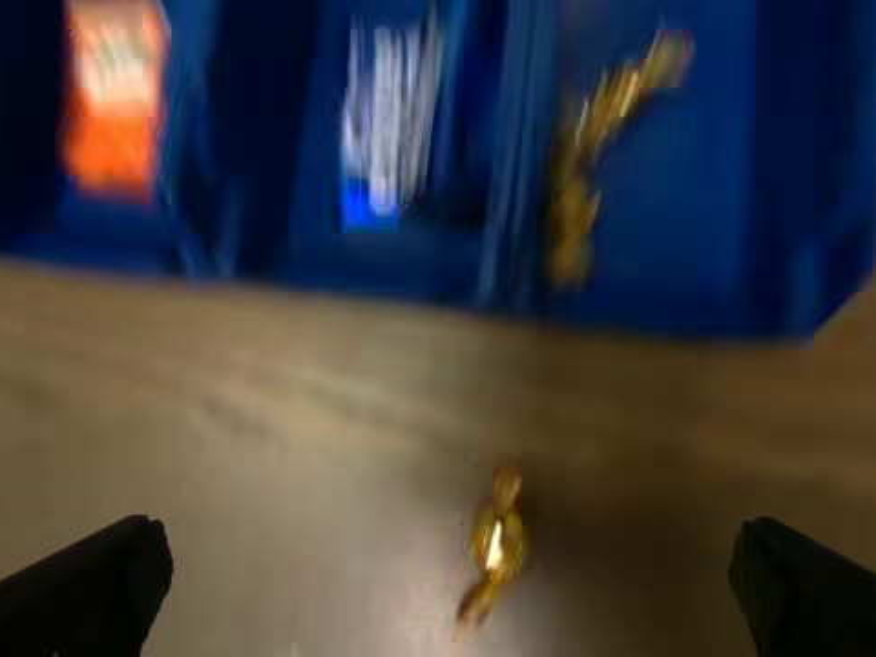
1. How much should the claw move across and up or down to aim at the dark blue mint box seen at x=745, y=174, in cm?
right: 10.9 centimetres and up: 1.8 centimetres
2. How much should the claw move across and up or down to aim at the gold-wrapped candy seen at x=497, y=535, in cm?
right: 1.2 centimetres and down: 9.9 centimetres
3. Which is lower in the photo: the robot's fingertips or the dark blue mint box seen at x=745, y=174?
the robot's fingertips
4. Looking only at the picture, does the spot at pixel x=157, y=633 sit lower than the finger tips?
yes
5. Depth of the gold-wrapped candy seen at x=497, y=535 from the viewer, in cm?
22.5 centimetres
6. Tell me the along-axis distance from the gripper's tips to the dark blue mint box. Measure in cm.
16.6 centimetres
